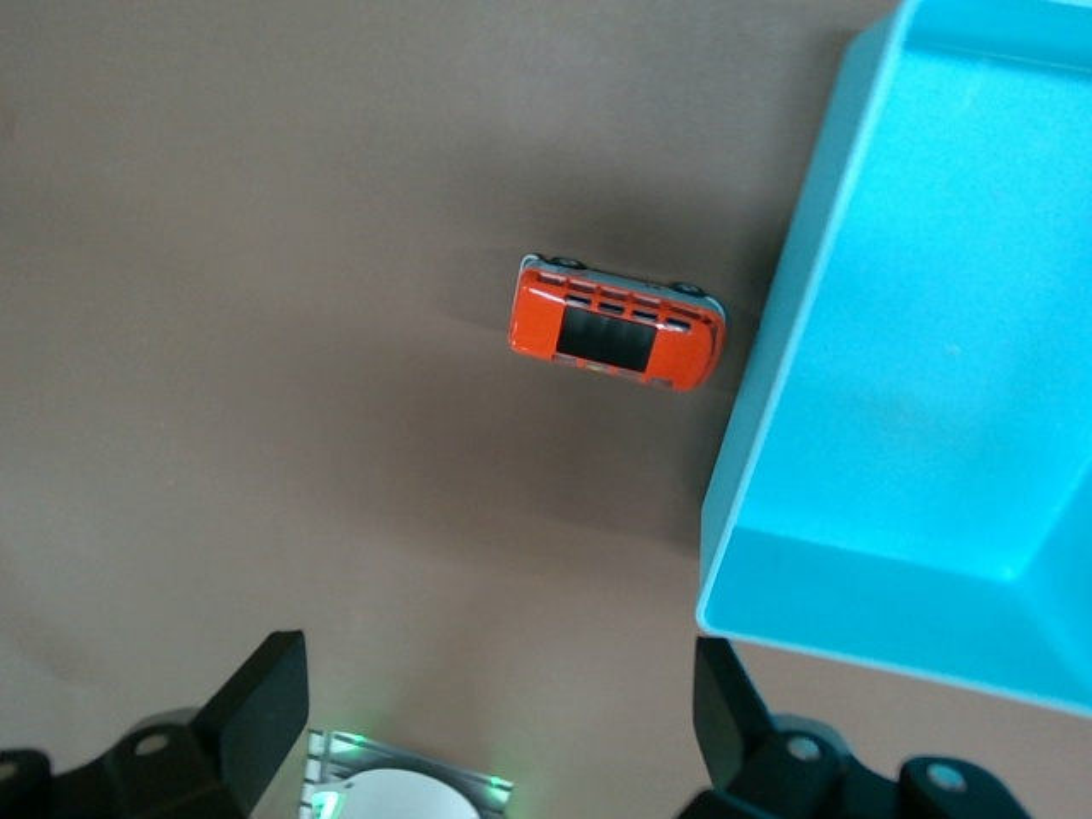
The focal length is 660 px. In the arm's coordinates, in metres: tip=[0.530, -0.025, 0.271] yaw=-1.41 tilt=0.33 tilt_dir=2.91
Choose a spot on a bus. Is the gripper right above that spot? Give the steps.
Bus: pixel (618, 325)
Going straight down, the gripper lands at: (576, 362)
Error right in the picture ≈ 0.022 m
Error up in the picture ≈ 0.022 m
Picture right, in the arm's axes = (cos(yaw), sin(yaw)) = (cos(-1.41), sin(-1.41)) = (0.160, -0.987)
Picture up, in the arm's axes = (-sin(yaw), cos(yaw)) = (0.987, 0.160)
Move = error right × picture right + error up × picture up = 0.022 × (0.160, -0.987) + 0.022 × (0.987, 0.160) = (0.025, -0.018) m
Goal = tip + move = (0.530, -0.025) + (0.025, -0.018) = (0.555, -0.043) m
Length of the move = √(0.025² + (-0.018)²) = 0.031 m
Lined up (within 0.02 m)? 0.031 ≥ 0.02, so no
